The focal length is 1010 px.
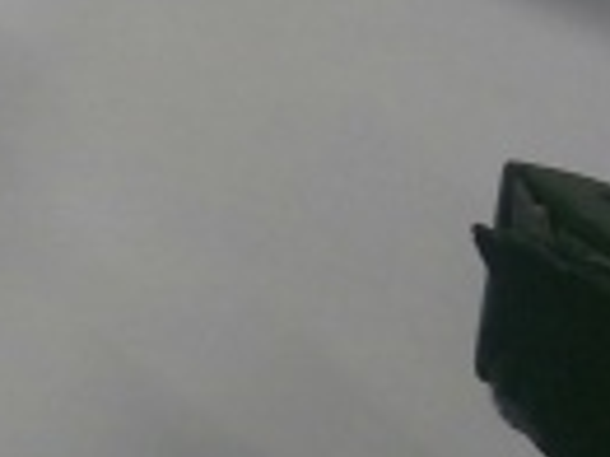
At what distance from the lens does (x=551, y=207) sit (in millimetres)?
95

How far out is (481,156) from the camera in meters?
0.188

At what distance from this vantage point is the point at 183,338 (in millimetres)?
166

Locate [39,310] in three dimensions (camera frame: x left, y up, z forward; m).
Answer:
(0.044, -0.014, 0.166)

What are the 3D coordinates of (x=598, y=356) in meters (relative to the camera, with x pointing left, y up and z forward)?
(-0.022, -0.010, 0.089)

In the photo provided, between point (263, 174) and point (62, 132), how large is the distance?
0.038 m

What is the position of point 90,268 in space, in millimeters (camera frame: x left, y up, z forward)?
(37, -7, 170)

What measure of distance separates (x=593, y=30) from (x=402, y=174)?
0.049 metres

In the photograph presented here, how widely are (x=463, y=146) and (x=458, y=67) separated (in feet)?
0.058

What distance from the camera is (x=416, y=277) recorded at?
0.175 meters

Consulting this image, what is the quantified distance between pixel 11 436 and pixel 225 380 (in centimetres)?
3.5

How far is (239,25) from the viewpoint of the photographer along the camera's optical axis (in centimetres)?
19.9

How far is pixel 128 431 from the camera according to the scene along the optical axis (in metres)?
0.157

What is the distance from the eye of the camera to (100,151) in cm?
18.2

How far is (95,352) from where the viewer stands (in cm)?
16.3

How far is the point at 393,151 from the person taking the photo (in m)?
0.187
